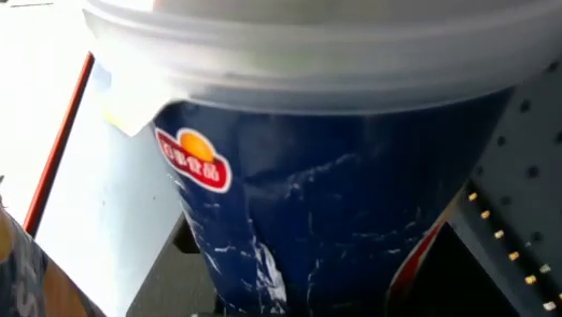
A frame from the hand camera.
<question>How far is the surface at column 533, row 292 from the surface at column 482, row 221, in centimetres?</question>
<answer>about 4.7 centimetres</answer>
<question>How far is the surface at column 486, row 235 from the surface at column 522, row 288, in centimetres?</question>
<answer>about 3.5 centimetres</answer>
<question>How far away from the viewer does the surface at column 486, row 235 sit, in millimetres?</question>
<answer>about 226 millimetres</answer>
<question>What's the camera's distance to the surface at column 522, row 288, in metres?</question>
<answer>about 0.205 metres</answer>
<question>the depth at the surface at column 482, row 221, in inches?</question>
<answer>about 9.1 inches</answer>
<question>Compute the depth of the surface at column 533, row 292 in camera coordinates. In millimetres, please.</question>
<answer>about 201 millimetres</answer>
